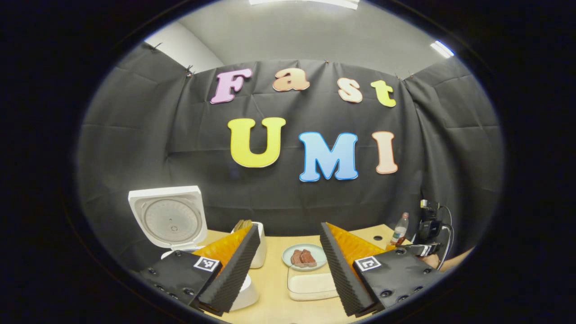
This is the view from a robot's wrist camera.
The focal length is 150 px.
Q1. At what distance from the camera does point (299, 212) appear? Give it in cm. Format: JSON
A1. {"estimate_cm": 79.5}

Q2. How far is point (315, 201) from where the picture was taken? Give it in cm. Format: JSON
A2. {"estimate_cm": 78.9}

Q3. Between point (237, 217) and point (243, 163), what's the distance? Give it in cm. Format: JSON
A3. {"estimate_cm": 38.5}

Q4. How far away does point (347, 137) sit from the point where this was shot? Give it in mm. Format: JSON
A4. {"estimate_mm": 758}

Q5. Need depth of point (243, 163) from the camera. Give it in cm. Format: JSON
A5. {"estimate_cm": 78.4}

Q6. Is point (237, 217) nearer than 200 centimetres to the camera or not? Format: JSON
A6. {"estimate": true}

